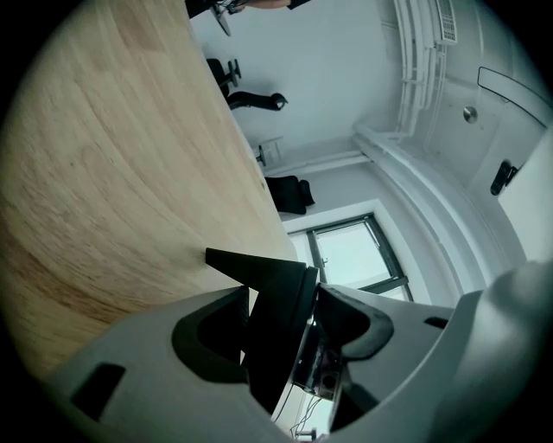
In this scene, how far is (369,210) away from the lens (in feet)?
5.101

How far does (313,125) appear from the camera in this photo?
64.14 inches

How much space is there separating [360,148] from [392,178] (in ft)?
2.557

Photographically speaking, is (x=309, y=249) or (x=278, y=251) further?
(x=309, y=249)

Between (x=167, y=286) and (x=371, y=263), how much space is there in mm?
1714

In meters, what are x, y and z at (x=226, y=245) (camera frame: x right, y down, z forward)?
(-0.070, 0.030, 0.162)

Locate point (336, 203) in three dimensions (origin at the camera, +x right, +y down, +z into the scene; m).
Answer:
(0.683, -0.225, 1.518)

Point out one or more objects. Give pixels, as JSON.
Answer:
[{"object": "tabletop", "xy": [94, 172]}]

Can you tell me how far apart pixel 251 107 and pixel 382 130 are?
215.5cm

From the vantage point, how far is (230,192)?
0.203m

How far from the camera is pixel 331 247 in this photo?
62.03 inches

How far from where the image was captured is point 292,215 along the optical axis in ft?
5.173

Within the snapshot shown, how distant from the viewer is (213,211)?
0.498 ft

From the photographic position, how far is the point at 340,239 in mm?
1594

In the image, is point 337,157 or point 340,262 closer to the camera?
point 340,262

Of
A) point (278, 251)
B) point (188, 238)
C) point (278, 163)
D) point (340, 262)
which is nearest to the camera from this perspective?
point (188, 238)

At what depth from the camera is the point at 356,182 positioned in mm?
1635

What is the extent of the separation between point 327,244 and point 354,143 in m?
1.738
